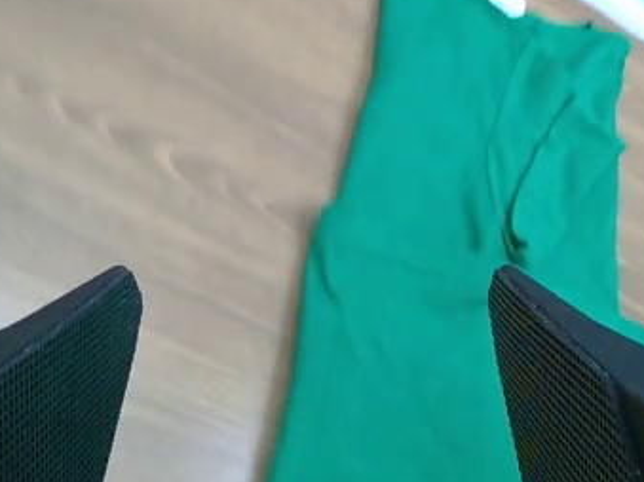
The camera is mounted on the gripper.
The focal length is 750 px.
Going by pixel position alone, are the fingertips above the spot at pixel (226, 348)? Yes.
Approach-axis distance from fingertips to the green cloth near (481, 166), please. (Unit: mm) Something like 245 millimetres.
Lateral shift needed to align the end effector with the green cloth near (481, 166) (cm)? Roughly 10.0 centimetres to the right.
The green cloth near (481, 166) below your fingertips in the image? No.
